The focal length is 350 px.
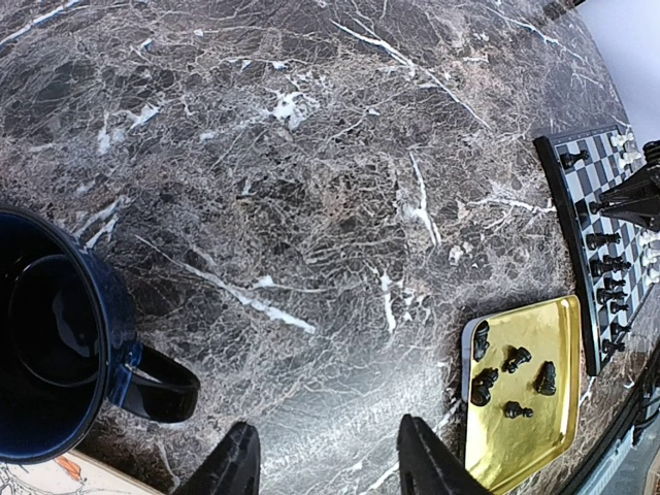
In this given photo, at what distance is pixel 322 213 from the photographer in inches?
8.59

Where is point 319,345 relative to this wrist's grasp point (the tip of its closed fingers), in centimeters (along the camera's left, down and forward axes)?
(0.4, 0.4, 11.6)

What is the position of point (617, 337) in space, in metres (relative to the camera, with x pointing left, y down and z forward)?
(-0.377, 0.113, 0.331)

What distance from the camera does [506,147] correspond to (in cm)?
29.6

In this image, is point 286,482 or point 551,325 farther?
point 551,325

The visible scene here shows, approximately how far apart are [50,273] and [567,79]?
23.80 inches

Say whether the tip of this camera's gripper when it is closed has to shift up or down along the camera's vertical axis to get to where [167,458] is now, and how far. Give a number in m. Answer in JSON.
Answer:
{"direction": "down", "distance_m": 0.067}

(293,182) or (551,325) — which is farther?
(551,325)

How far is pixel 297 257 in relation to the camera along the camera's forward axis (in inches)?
8.25

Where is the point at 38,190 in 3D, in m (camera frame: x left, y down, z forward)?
(0.162, -0.034, 0.156)

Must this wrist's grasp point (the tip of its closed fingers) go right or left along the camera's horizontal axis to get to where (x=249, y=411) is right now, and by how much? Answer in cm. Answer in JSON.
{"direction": "left", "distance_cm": 4.4}

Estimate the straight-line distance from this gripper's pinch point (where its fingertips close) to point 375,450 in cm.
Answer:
15.1

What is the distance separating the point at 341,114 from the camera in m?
0.23

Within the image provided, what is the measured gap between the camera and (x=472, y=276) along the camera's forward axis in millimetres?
259

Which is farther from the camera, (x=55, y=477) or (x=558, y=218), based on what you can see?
(x=558, y=218)

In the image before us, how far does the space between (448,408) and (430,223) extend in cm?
14.1

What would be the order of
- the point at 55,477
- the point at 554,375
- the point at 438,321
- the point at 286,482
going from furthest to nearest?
the point at 554,375 → the point at 438,321 → the point at 286,482 → the point at 55,477

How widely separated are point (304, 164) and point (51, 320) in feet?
0.58

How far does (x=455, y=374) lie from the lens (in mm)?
243

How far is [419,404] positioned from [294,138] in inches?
7.90

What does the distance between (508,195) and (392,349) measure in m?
0.18

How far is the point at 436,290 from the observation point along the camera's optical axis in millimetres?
244

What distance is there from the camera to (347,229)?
0.733ft

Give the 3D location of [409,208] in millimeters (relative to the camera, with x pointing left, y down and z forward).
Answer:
(-62, -28, 243)

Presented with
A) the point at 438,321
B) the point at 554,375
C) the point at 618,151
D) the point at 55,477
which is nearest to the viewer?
the point at 55,477

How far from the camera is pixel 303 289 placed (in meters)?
0.21

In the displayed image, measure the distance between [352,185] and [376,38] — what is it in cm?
13.6
